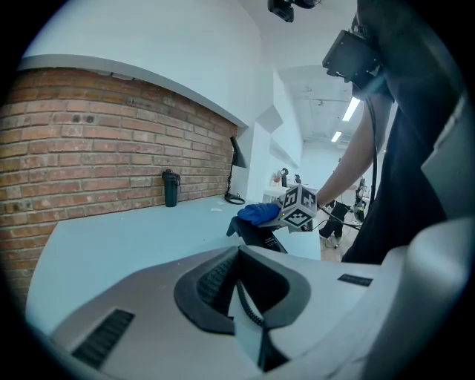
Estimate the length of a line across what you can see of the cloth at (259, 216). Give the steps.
Real size ≈ 6.6 cm
Edges: (259, 204), (259, 224)
Apparent size = 224 - 204 = 20 px
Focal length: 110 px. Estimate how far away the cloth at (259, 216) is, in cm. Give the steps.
Depth = focal length × real size / apparent size = 110 × 6.6 / 20 = 36.3 cm
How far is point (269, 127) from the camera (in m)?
1.111
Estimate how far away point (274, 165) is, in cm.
226.3
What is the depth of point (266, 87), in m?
0.814
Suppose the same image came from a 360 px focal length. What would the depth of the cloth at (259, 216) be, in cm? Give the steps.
Depth = focal length × real size / apparent size = 360 × 6.6 / 20 = 118.8 cm
